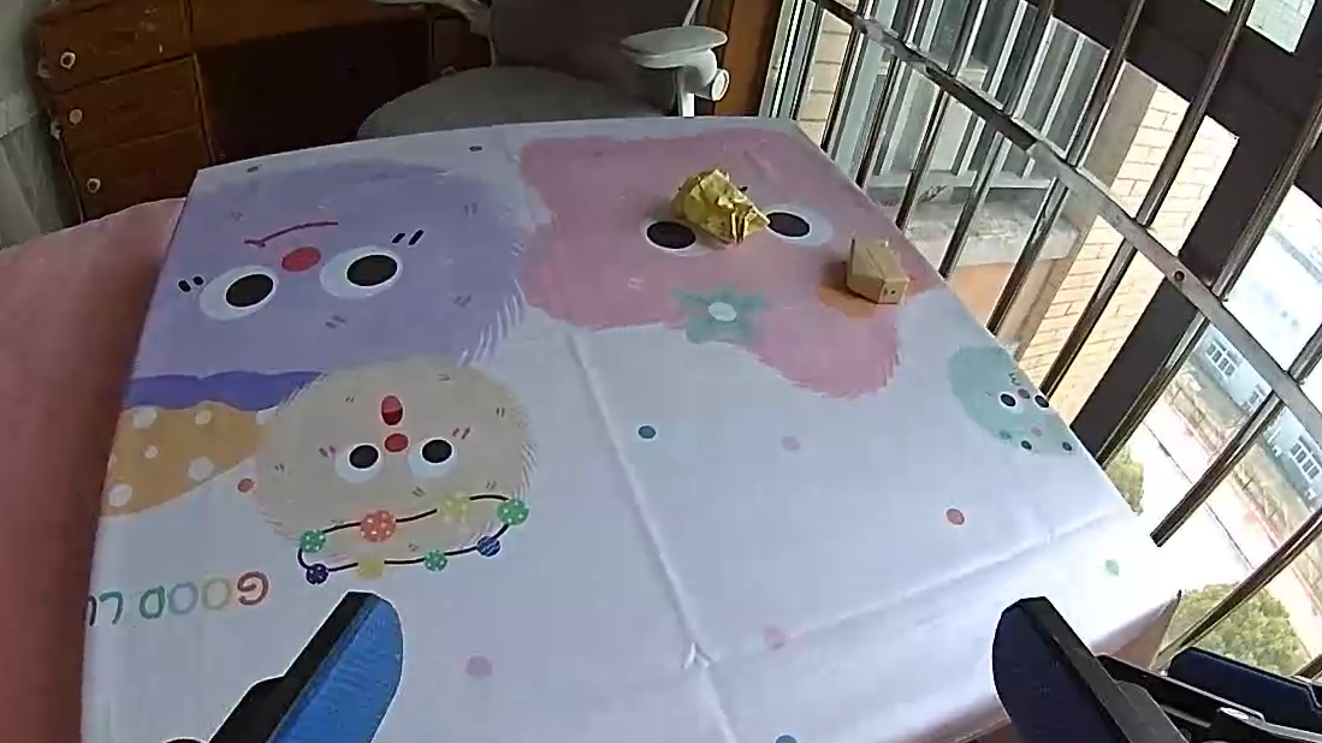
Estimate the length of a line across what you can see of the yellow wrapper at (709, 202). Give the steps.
Physical size ≈ 7.4 cm
Endpoints: (686, 180), (746, 236)
Size in pixels = √((746 − 686)² + (236 − 180)²) = 82 px
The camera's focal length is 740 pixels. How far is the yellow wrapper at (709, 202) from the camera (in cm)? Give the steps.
Depth = focal length × physical size / size in pixels = 740 × 7.4 / 82 = 66.8 cm
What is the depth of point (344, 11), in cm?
124.9
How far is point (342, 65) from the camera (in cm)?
136.6
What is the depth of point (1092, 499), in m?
0.489
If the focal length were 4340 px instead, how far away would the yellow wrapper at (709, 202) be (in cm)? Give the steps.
Depth = focal length × physical size / size in pixels = 4340 × 7.4 / 82 = 391.7 cm
